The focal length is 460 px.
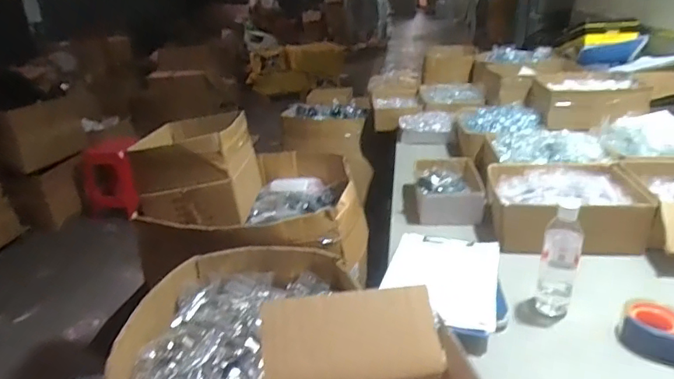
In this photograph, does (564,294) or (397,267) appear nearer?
(564,294)

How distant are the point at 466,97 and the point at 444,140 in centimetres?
24.7

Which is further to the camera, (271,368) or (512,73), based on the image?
(512,73)

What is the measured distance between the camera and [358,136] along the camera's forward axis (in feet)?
6.662

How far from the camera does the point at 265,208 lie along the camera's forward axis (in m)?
1.257

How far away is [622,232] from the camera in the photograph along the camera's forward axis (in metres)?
1.029

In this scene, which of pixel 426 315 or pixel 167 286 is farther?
pixel 167 286

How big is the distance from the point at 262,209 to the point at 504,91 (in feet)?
3.565

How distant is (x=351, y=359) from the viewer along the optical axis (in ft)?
2.008

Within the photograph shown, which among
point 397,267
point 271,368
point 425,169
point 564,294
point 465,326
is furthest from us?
point 425,169

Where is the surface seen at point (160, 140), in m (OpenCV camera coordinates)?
(-0.503, -0.140, 1.299)

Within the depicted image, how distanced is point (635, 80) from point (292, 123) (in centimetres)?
132.0

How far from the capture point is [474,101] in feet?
5.950

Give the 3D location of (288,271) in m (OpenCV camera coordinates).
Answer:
(-0.110, 0.185, 1.027)

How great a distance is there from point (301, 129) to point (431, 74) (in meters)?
0.731

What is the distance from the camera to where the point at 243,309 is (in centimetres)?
89.8

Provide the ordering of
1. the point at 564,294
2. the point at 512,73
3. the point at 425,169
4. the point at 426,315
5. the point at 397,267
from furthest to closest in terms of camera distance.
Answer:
1. the point at 512,73
2. the point at 425,169
3. the point at 397,267
4. the point at 564,294
5. the point at 426,315

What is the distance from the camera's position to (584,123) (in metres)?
1.461

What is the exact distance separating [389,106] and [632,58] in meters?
0.976

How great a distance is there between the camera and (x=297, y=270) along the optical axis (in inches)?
40.46

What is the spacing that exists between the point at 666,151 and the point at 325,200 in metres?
0.942

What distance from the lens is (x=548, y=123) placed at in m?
1.491

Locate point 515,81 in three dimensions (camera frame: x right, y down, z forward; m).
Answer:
(0.690, -0.419, 1.765)
